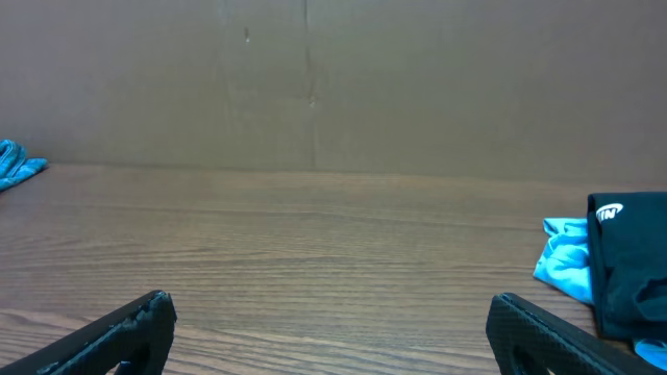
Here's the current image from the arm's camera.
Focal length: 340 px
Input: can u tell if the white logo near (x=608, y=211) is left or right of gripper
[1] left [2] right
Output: 2
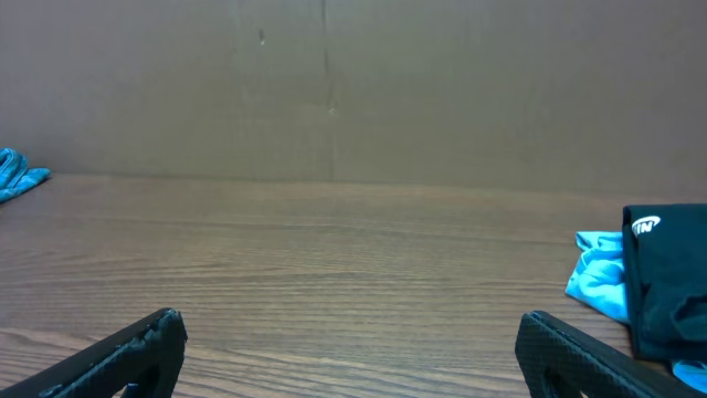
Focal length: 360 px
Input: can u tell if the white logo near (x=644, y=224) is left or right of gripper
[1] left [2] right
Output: 2
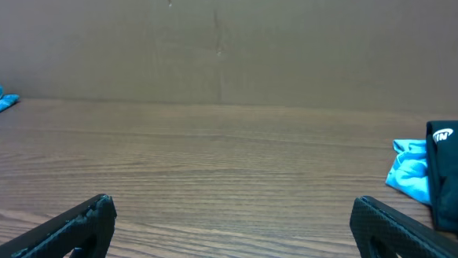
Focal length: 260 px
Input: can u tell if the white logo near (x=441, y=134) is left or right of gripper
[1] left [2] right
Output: 2
